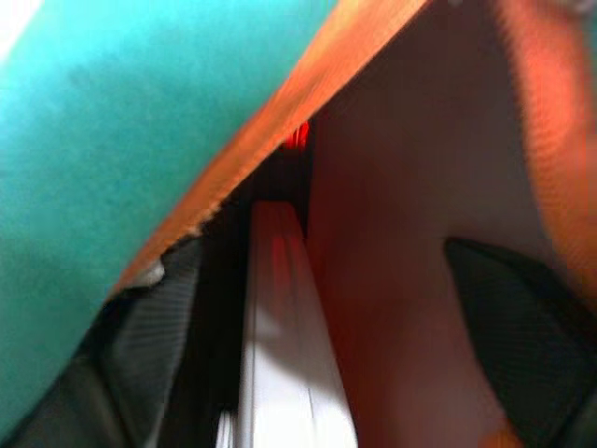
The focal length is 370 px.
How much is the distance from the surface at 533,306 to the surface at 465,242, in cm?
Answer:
2.5cm
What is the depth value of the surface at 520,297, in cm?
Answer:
7.3cm
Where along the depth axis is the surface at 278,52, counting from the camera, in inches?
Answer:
2.2in
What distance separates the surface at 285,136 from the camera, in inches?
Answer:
2.8in
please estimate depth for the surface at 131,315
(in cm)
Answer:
6.7cm
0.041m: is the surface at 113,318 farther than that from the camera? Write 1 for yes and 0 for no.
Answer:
1
